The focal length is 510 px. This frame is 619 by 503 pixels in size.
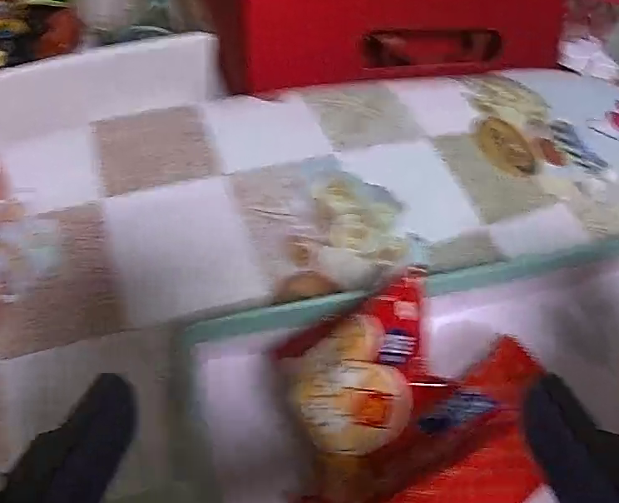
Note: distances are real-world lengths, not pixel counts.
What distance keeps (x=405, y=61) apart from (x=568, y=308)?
0.249 m

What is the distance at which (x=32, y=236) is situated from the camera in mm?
214

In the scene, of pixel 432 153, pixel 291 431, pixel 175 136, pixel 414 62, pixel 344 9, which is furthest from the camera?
pixel 414 62

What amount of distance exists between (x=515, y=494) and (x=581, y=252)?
11.9cm

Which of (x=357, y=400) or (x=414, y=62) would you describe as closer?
(x=357, y=400)

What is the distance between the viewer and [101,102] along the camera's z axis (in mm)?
266

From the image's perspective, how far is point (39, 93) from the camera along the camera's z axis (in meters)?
0.245

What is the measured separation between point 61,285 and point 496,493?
0.198 meters

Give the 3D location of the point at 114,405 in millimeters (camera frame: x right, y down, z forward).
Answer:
(-41, 32, 98)

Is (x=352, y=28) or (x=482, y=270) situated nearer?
(x=482, y=270)

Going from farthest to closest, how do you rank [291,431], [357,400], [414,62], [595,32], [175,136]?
1. [595,32]
2. [414,62]
3. [175,136]
4. [291,431]
5. [357,400]

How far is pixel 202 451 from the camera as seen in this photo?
17.0 centimetres

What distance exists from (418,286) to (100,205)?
0.495 feet

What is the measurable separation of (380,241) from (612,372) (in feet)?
0.441

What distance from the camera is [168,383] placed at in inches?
7.70

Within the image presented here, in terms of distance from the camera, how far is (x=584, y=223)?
0.272m

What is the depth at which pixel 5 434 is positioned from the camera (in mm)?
169

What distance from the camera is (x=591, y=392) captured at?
207 millimetres

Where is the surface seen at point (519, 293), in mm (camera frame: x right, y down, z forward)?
(99, 20, 227)

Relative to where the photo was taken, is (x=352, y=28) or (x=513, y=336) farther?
(x=352, y=28)

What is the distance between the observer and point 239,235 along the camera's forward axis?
236 millimetres

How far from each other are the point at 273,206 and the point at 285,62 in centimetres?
15.3

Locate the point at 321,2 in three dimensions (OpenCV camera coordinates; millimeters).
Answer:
(8, -178, 335)
